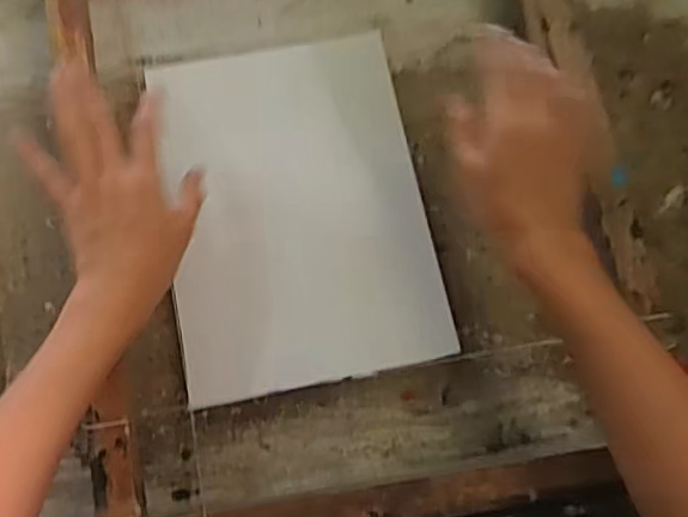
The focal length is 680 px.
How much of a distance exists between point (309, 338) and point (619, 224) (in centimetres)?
23.5

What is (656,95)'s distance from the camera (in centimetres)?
59.7

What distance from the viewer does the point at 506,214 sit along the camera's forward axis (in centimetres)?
44.1

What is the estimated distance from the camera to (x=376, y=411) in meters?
0.501

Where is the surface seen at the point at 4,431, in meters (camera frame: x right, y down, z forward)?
(-0.172, 0.088, 0.325)

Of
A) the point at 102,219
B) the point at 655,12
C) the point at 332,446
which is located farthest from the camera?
the point at 655,12

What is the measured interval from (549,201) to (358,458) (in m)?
0.219

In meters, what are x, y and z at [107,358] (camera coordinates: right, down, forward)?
(-0.138, 0.058, 0.380)

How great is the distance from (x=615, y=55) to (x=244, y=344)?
0.395 metres

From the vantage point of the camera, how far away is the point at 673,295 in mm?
560

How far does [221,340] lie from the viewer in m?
0.491

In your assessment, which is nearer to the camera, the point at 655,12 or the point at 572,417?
the point at 572,417

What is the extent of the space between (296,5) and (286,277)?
0.780 feet

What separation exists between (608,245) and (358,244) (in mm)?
176

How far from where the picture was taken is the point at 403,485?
439 mm

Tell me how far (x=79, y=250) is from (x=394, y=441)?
259mm

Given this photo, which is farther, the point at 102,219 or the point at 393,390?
the point at 393,390

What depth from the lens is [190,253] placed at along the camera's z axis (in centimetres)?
49.6

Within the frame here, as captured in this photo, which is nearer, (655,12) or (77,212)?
(77,212)

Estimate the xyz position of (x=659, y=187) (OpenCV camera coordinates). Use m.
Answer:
(0.251, -0.056, 0.580)

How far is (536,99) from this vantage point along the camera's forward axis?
0.455 metres

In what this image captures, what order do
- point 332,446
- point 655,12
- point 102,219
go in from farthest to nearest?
point 655,12 → point 332,446 → point 102,219

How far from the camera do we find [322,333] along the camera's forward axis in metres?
0.506
